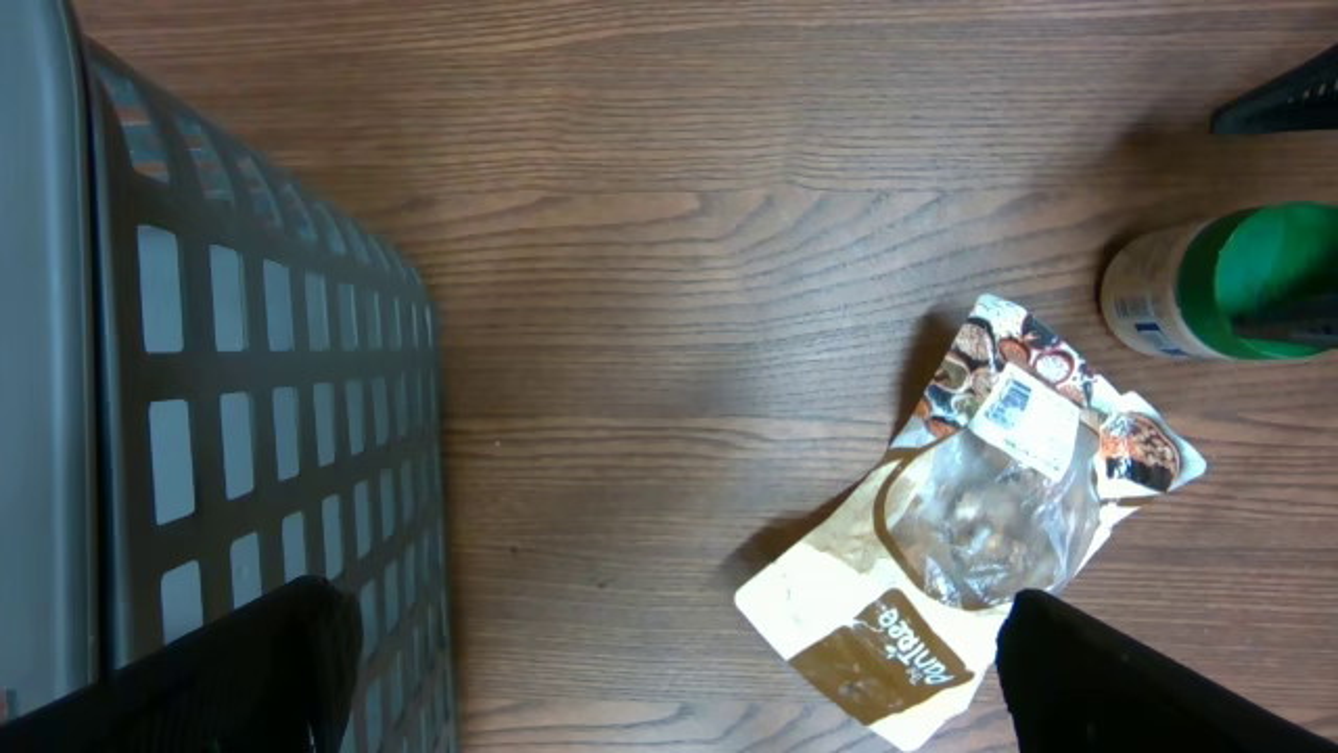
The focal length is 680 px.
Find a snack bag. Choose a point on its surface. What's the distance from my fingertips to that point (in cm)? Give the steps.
Where the fingertips would meet: pixel (664, 619), depth ≈ 9.5 cm
Snack bag: pixel (1029, 459), depth ≈ 32.5 cm
Forward = object depth − fingertip depth = 32.5 − 9.5 = 23.0 cm
Right of the fingertips ≈ 17.3 cm
Down from the fingertips ≈ 0.5 cm
Distance = √(forward² + right² + down²) = √(23.0² + 17.3² + 0.5²) = 28.8 cm
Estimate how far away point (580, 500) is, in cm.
38.1
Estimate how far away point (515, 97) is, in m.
0.37
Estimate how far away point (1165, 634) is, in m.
0.37
